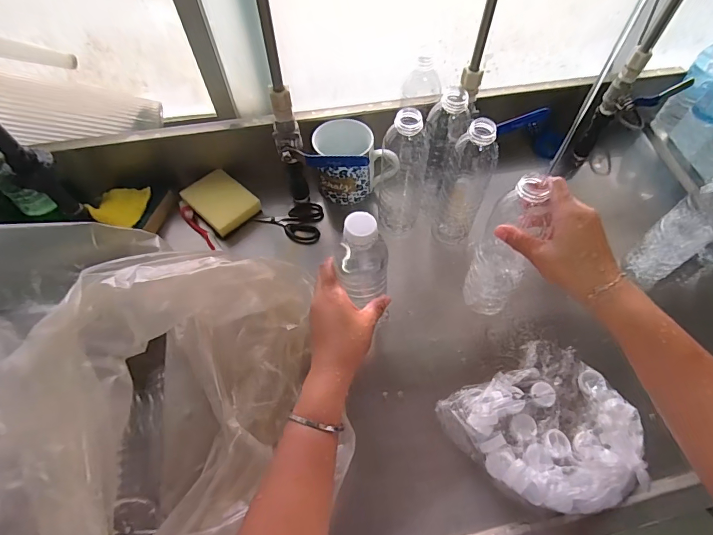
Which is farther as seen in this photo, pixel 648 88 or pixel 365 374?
pixel 648 88

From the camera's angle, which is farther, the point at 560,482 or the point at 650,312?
the point at 560,482

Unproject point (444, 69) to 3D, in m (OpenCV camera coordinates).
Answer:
(0.154, -0.340, 0.692)

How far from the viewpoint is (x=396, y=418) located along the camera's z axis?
0.508 metres

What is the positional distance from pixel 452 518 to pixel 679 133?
77.4 cm

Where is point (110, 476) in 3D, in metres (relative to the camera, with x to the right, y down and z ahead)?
(-0.220, 0.189, 0.387)

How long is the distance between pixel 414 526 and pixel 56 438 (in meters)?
0.359

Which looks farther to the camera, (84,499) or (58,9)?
(58,9)

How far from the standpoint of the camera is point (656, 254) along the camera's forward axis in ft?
1.757

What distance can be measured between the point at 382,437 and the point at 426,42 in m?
0.610

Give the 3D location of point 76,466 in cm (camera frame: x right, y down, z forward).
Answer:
(-23.4, 16.7, 36.3)

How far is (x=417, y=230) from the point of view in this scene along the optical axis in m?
0.659

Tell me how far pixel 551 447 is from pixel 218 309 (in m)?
0.422

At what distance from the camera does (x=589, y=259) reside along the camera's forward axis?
361 mm

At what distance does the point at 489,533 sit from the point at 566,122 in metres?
0.663

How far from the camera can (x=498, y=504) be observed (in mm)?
462

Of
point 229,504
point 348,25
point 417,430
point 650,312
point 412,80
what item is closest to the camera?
point 650,312

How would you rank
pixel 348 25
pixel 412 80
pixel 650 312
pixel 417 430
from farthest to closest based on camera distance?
pixel 348 25, pixel 412 80, pixel 417 430, pixel 650 312

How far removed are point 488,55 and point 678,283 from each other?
485 mm

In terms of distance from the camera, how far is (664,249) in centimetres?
52.3

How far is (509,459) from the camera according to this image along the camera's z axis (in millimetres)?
453

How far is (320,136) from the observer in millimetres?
612

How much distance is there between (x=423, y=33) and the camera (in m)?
0.662
